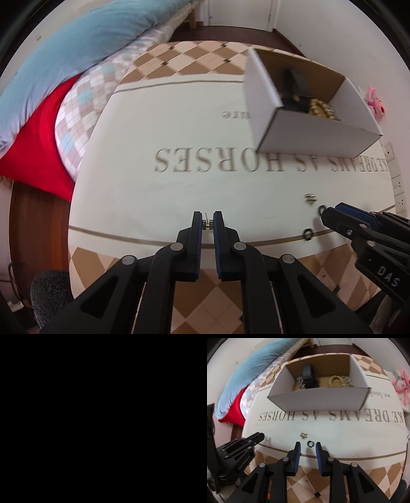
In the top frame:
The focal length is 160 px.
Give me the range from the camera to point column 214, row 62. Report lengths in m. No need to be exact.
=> 0.24 m
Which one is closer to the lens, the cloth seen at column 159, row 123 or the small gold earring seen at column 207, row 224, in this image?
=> the small gold earring
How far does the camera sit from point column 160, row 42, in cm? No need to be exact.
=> 36 cm
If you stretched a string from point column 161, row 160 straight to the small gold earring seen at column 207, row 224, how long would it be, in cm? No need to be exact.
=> 9 cm
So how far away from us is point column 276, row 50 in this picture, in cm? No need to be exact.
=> 27 cm
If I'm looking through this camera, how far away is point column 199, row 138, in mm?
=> 176 mm
